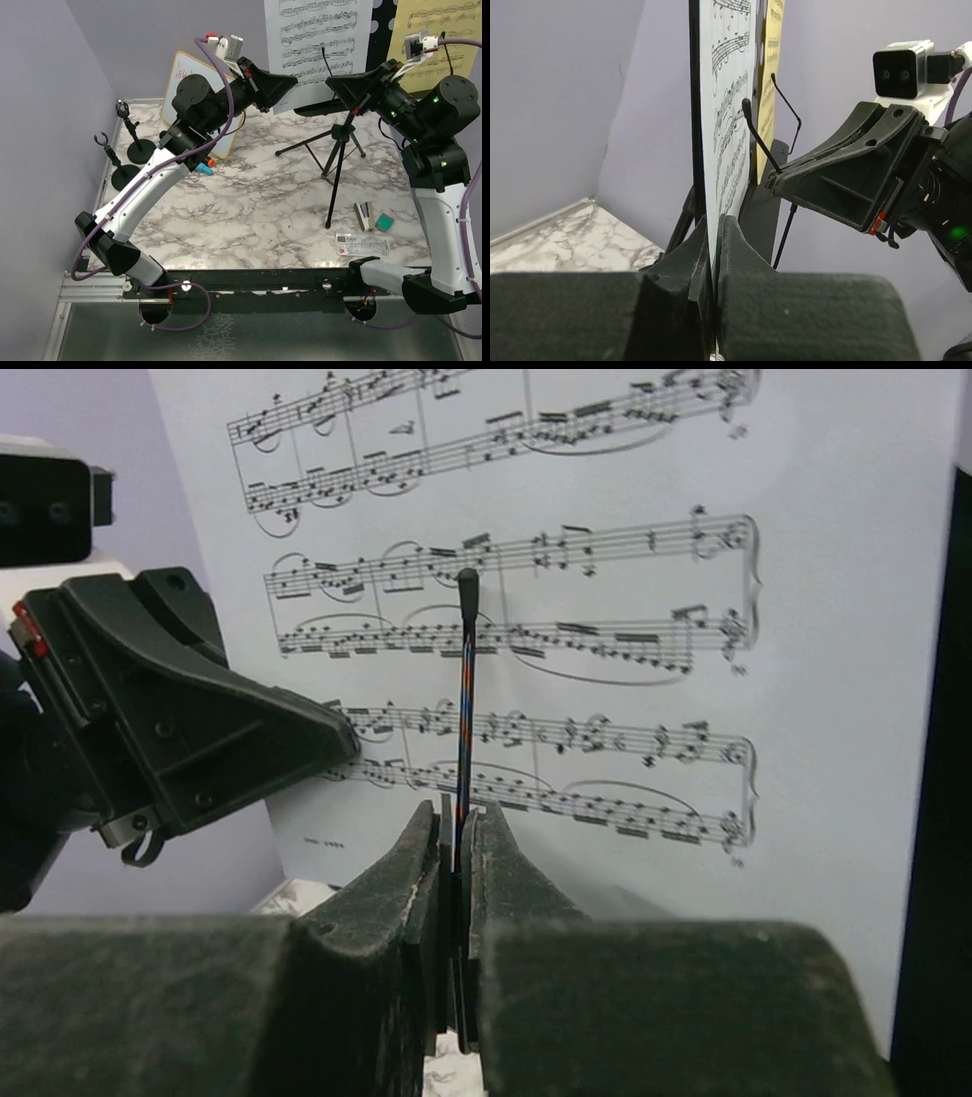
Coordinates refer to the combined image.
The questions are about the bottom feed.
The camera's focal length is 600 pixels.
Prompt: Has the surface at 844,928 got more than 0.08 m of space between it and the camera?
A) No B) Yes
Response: B

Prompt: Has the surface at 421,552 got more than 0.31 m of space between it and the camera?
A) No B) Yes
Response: A

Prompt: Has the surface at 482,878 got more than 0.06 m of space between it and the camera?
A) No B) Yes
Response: B

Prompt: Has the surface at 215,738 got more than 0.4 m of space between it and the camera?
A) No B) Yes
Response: A

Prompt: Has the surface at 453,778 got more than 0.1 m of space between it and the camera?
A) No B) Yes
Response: B

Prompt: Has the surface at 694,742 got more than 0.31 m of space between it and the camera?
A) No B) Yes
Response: A

